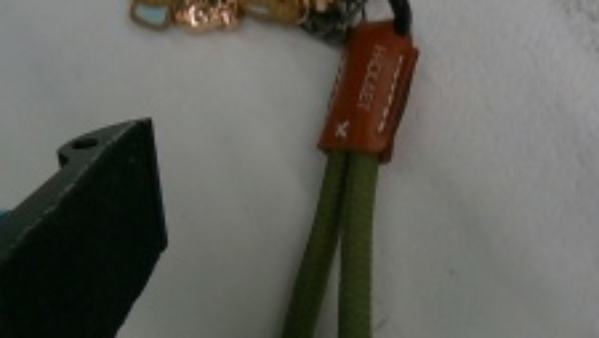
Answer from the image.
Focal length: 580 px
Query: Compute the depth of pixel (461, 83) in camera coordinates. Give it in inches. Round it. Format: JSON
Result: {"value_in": 6}
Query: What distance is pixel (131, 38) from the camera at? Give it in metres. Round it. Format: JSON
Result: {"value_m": 0.17}
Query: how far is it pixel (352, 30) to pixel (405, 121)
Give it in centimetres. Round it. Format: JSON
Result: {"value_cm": 3}
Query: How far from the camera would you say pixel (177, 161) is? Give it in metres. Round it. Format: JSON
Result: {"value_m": 0.16}
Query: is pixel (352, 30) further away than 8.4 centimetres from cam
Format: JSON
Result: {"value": true}
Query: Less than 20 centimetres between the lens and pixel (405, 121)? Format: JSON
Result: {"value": true}
